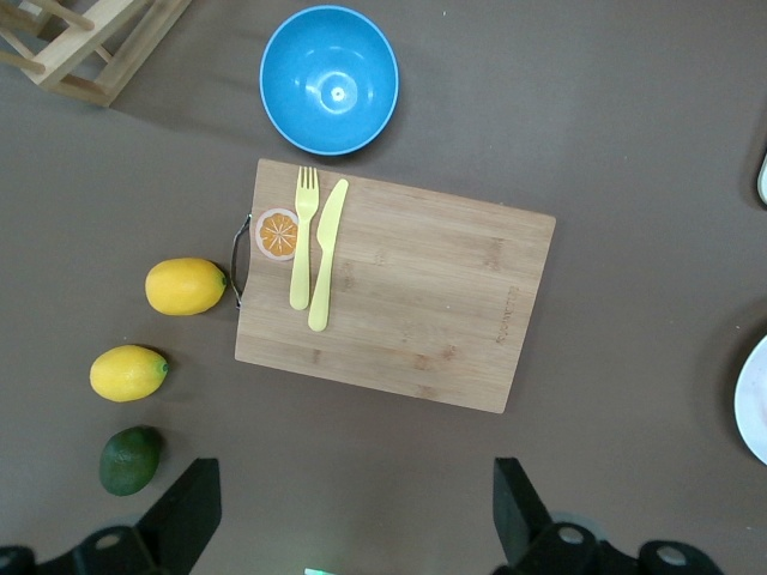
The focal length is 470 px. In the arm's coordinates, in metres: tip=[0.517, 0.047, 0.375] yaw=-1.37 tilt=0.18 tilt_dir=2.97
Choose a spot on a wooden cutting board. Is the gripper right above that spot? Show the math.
Wooden cutting board: pixel (438, 270)
Where the gripper would land: (399, 264)
Error right in the image ≈ 0.043 m
Error up in the image ≈ -0.007 m
Image right, in the arm's axes = (cos(yaw), sin(yaw)) = (cos(-1.37), sin(-1.37)) = (0.199, -0.980)
Image up, in the arm's axes = (-sin(yaw), cos(yaw)) = (0.980, 0.199)
Move = error right × image right + error up × image up = 0.043 × (0.199, -0.980) + (-0.007) × (0.980, 0.199) = (0.002, -0.044) m
Goal = tip + move = (0.517, 0.047) + (0.002, -0.044) = (0.519, 0.003) m
Length of the move = √(0.002² + (-0.044)²) = 0.044 m
Lined up (within 0.02 m)? 0.044 ≥ 0.02, so no
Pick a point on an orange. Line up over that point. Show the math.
Orange: pixel (278, 222)
Where the gripper would land: (399, 264)
Error right in the image ≈ -0.132 m
Error up in the image ≈ 0.049 m
Image right, in the arm's axes = (cos(yaw), sin(yaw)) = (cos(-1.37), sin(-1.37)) = (0.199, -0.980)
Image up, in the arm's axes = (-sin(yaw), cos(yaw)) = (0.980, 0.199)
Move = error right × image right + error up × image up = -0.132 × (0.199, -0.980) + 0.049 × (0.980, 0.199) = (0.022, 0.139) m
Goal = tip + move = (0.517, 0.047) + (0.022, 0.139) = (0.539, 0.186) m
Length of the move = √(0.022² + 0.139²) = 0.141 m
Lined up already (within 0.02 m)? 0.141 ≥ 0.02, so no
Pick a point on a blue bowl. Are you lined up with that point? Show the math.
Blue bowl: pixel (328, 62)
Where the gripper would land: (399, 264)
Error right in the image ≈ -0.070 m
Error up in the image ≈ 0.210 m
Image right, in the arm's axes = (cos(yaw), sin(yaw)) = (cos(-1.37), sin(-1.37)) = (0.199, -0.980)
Image up, in the arm's axes = (-sin(yaw), cos(yaw)) = (0.980, 0.199)
Move = error right × image right + error up × image up = -0.070 × (0.199, -0.980) + 0.210 × (0.980, 0.199) = (0.192, 0.110) m
Goal = tip + move = (0.517, 0.047) + (0.192, 0.110) = (0.709, 0.157) m
Length of the move = √(0.192² + 0.110²) = 0.221 m
Lined up (within 0.02 m)? 0.221 ≥ 0.02, so no
